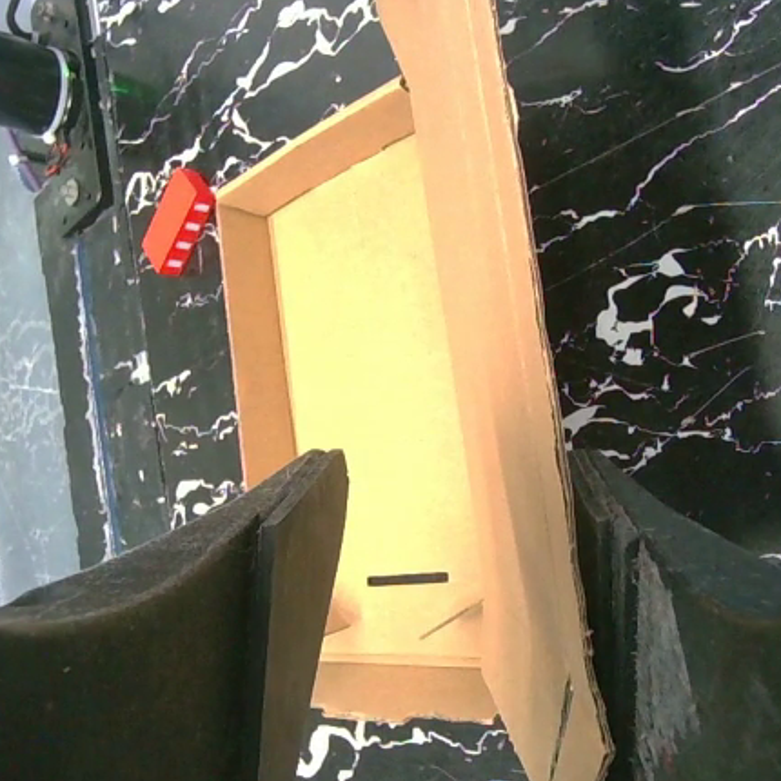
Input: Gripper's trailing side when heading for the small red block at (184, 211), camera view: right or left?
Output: right
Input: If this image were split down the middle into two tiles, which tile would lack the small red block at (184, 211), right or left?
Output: right
